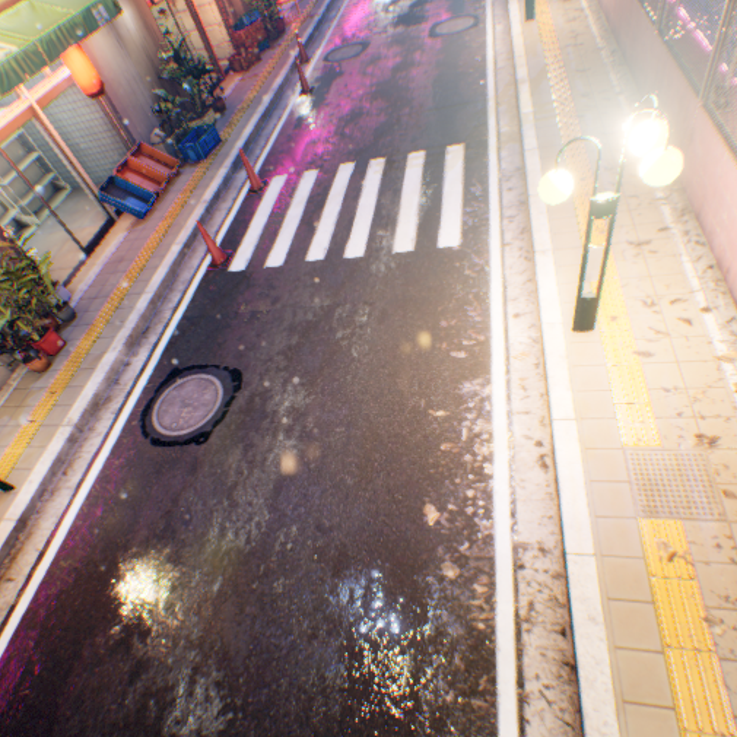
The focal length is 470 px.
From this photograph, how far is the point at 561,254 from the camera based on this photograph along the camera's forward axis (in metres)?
6.35

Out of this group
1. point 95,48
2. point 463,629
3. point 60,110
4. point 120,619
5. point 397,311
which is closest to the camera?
point 463,629

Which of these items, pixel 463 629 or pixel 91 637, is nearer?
pixel 463 629

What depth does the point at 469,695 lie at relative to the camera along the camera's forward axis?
360 centimetres

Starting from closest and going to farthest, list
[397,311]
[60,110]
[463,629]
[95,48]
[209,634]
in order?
[463,629] < [209,634] < [397,311] < [95,48] < [60,110]

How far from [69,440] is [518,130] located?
927cm

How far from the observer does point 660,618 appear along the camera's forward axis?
3466mm

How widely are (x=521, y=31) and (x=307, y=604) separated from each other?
13427 mm

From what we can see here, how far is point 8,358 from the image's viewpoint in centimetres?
753

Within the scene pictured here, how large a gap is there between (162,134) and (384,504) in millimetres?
10706

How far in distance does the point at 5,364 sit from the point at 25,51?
484 centimetres

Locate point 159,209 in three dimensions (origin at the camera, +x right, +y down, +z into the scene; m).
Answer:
(-4.51, -3.40, 10.27)

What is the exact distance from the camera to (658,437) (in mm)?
4398

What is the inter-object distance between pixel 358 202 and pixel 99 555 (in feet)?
23.0

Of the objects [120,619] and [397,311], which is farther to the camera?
[397,311]

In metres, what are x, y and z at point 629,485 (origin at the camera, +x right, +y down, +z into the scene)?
(2.36, 1.07, 4.17)

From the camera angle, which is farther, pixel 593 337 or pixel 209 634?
pixel 593 337

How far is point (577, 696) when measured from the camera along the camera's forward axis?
3.39m

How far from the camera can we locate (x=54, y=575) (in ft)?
17.1

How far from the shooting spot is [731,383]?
15.0 feet

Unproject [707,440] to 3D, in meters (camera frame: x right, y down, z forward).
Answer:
(3.11, 0.67, 4.28)

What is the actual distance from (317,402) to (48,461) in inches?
145

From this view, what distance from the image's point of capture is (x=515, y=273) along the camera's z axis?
21.7 ft
